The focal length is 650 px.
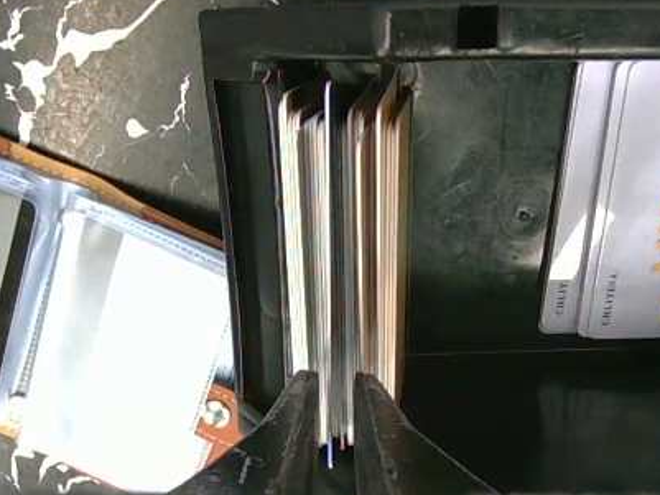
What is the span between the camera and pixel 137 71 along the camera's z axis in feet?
0.625

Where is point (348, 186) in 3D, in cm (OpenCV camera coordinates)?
(0.4, -1.3, 13.7)

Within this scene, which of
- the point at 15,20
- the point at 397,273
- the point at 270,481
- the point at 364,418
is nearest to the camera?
the point at 270,481

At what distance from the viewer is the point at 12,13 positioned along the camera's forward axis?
18.6 cm

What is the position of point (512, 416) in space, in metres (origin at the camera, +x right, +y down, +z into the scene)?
(0.054, 0.050, 0.185)

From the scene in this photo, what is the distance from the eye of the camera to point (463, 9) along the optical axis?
111 millimetres

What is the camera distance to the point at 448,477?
0.083 meters

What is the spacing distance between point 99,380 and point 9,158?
73mm

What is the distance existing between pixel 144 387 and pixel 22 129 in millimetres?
86

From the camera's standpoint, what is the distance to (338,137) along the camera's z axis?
0.135 m

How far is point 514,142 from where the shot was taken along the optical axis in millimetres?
196

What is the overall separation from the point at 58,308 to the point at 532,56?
15.8 centimetres

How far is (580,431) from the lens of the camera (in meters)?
0.177

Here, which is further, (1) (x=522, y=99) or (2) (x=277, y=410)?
(1) (x=522, y=99)

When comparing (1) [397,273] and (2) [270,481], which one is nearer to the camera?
(2) [270,481]

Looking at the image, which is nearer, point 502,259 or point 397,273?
point 397,273

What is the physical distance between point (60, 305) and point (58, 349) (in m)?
0.016

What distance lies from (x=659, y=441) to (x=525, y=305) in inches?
2.34

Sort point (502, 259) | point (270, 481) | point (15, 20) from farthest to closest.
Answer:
point (502, 259), point (15, 20), point (270, 481)

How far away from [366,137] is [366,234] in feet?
0.068

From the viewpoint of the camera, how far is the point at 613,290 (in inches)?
7.84

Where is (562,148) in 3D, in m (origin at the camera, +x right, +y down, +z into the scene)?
(0.070, -0.030, 0.196)

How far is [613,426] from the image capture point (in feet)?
0.585
